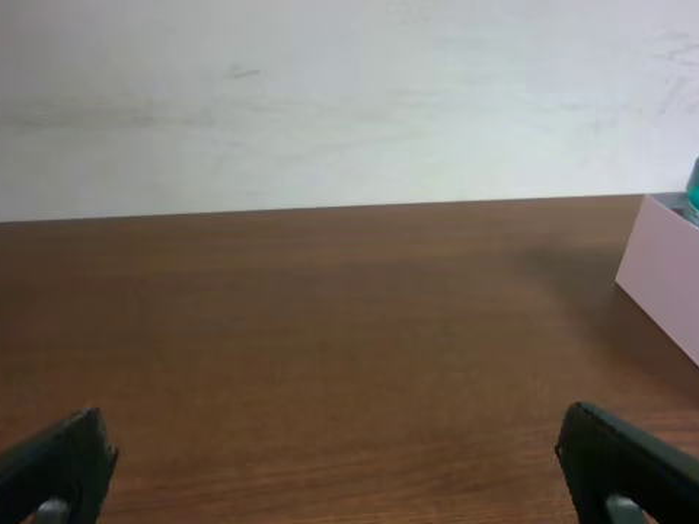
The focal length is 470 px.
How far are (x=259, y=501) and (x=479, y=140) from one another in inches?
19.90

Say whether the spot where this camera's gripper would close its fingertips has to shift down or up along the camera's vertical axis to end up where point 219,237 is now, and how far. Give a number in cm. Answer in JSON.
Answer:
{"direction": "up", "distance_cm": 6.2}

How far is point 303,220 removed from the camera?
1.949 ft

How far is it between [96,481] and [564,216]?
617mm

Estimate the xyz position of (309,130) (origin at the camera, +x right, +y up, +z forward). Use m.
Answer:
(-0.049, 0.162, 0.582)

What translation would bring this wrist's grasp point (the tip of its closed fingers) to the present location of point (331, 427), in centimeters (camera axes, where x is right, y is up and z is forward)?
(-0.9, -7.4, 21.5)

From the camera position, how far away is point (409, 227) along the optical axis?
1.876 ft

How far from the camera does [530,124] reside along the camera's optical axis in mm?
610

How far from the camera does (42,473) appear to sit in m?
0.073

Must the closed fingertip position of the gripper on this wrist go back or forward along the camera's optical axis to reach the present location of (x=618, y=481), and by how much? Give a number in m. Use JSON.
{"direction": "back", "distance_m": 0.017}

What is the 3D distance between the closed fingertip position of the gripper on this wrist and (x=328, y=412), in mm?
236

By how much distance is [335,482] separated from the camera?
0.900ft

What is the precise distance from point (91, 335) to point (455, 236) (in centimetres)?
38.7

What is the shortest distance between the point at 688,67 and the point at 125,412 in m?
0.729

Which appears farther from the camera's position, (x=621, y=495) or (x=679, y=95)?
(x=679, y=95)

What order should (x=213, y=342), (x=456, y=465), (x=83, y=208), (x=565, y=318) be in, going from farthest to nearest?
(x=83, y=208)
(x=565, y=318)
(x=213, y=342)
(x=456, y=465)

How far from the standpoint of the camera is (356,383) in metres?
0.345

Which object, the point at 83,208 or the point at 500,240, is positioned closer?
the point at 500,240

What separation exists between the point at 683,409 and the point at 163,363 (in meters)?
0.376

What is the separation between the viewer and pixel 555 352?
0.374 m

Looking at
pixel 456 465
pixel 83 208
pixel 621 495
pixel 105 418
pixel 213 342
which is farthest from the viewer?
pixel 83 208

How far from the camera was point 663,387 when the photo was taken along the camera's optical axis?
342mm

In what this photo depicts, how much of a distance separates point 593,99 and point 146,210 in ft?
1.939

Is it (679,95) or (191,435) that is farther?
(679,95)

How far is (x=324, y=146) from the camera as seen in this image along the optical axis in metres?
0.594

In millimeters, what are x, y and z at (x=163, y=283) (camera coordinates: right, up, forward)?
(-185, -21, 466)

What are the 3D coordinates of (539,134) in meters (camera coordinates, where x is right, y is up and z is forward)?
(0.248, 0.166, 0.619)
